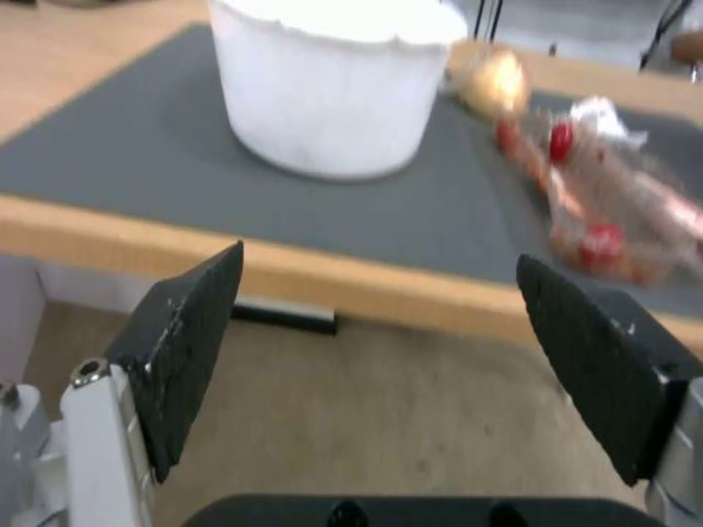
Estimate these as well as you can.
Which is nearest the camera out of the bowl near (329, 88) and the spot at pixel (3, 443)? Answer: The spot at pixel (3, 443)
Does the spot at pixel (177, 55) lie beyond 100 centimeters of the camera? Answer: Nope
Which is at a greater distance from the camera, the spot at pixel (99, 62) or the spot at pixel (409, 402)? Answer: The spot at pixel (409, 402)
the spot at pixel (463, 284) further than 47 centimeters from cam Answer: Nope
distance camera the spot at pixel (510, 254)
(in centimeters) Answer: 26.8 centimeters
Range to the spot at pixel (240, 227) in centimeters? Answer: 24.9 centimeters
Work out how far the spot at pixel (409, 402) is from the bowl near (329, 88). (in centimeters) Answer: 93.5 centimeters
